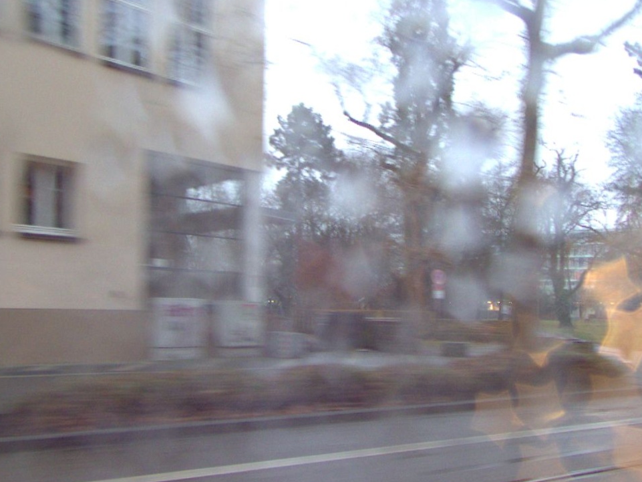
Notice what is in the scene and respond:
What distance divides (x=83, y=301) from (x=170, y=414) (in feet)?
22.8

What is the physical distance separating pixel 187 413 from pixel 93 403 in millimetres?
1109

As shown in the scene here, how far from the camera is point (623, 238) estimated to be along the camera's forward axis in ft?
113

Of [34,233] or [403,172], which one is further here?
[403,172]

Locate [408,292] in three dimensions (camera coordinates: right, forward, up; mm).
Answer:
(4404, 33444, -2527)

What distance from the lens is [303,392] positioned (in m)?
8.89

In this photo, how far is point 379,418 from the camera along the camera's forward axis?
9.33 m

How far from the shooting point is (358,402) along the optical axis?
909 centimetres

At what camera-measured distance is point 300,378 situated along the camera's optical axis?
8993 mm

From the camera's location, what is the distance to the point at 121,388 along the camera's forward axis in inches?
299

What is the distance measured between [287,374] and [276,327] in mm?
7932

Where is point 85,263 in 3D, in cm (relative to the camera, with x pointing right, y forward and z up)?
(-505, 1390, -47)

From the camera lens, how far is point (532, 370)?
11.3m

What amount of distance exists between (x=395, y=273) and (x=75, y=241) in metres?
21.9

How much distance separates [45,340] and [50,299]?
81 cm

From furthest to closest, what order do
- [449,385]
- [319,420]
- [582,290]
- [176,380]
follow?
[582,290]
[449,385]
[319,420]
[176,380]

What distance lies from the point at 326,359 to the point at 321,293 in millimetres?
25136

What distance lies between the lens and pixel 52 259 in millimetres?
13422

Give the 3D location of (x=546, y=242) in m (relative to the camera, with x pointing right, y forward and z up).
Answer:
(3.98, 11.85, -0.04)

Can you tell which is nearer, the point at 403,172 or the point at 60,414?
the point at 60,414

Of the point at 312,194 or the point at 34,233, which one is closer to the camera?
the point at 34,233

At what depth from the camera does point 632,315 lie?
63.9ft

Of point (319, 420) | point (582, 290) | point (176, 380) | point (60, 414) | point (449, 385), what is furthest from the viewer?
point (582, 290)
